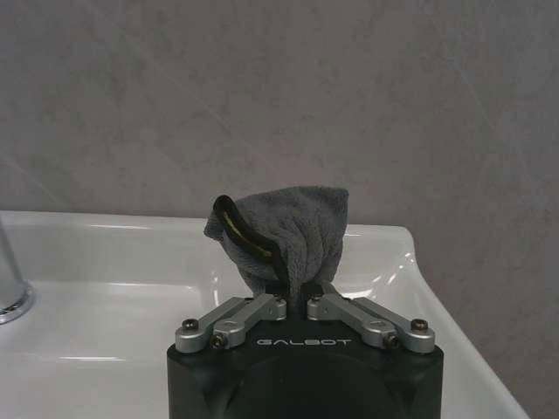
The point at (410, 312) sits 32 cm from the camera.
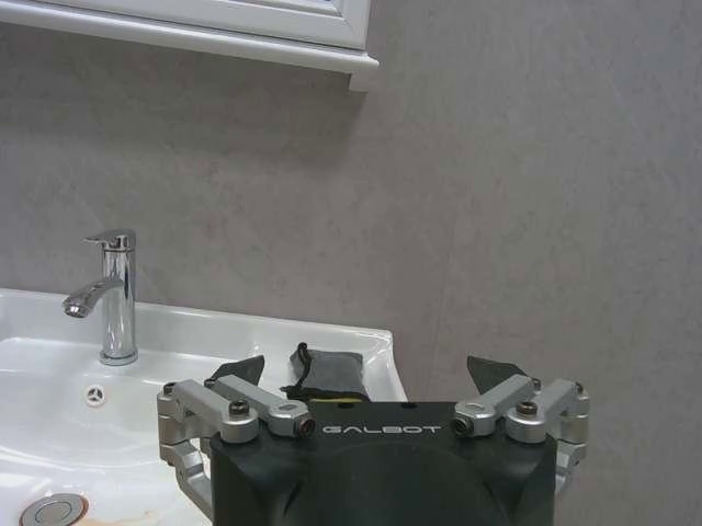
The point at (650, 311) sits 71 cm from the camera.
